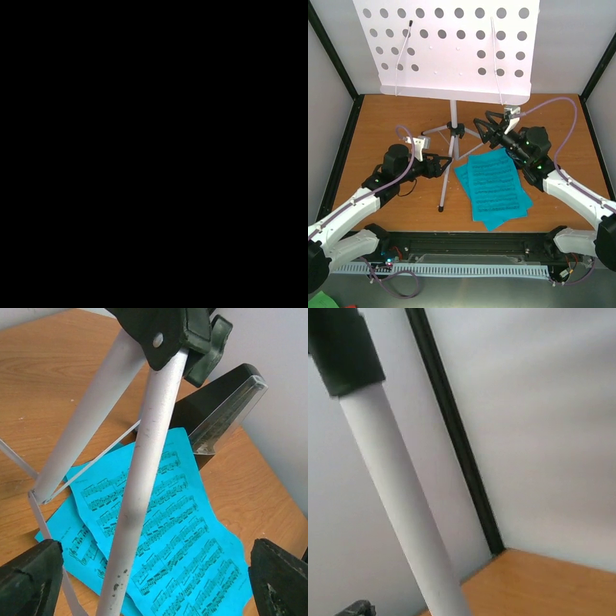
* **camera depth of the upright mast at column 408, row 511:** 0.174m
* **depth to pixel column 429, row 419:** 0.848m
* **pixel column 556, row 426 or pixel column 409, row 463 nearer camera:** pixel column 409, row 463
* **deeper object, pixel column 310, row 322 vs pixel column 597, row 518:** pixel column 597, row 518
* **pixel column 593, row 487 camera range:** 0.627m
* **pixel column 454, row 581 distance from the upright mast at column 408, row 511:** 0.044m
